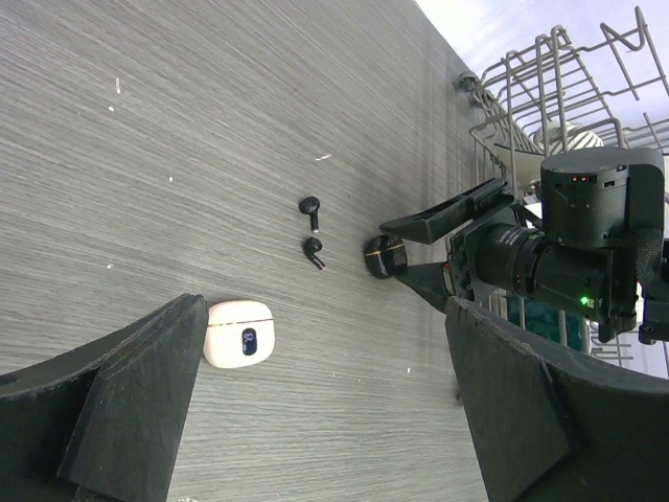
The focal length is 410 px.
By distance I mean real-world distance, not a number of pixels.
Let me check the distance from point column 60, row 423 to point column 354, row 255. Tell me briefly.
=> 34.3 cm
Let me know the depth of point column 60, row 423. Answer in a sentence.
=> I'd estimate 6.9 cm.
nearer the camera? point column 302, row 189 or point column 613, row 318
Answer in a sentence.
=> The closer one is point column 613, row 318.
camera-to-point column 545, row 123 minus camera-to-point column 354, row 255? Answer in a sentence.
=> That's about 9.0 cm.
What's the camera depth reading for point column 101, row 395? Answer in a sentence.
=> It's 8.1 cm away.
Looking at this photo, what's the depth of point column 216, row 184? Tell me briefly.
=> Depth: 30.6 cm.
